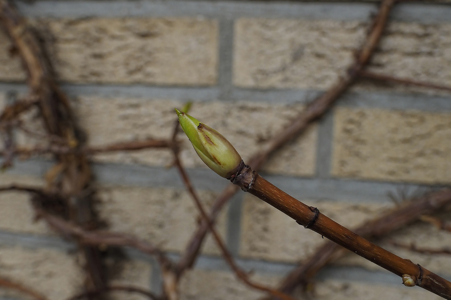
Measured in 3D, the distance from the beige brick at [210, 114] to the brown branch at [101, 237] is 150 mm.
The camera is separated from the beige brick at [210, 114] by 415 mm.
The point at [303, 74] lies at a distance from the thin brown branch at [219, 240] of about 157 mm.
The thin brown branch at [219, 240] is at a depth of 386 mm.
